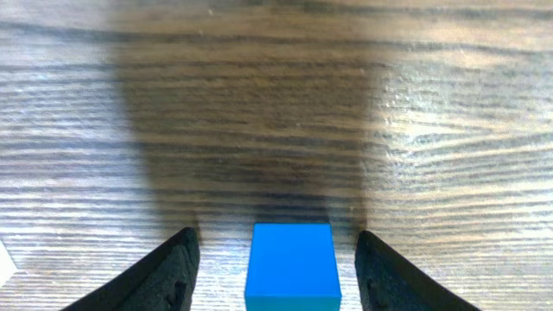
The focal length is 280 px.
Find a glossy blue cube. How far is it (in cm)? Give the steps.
Pixel: (292, 284)
Endpoints: (249, 267), (336, 267)
Span in pixels = 336 - 249 = 87 px
Physical span: about 2.5 cm
Distance from the camera = focal length * physical span / span in pixels = 280 * 2.5 / 87 = 8.0 cm
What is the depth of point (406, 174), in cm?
8.4
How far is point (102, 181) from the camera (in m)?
0.088
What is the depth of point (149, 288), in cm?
6.5
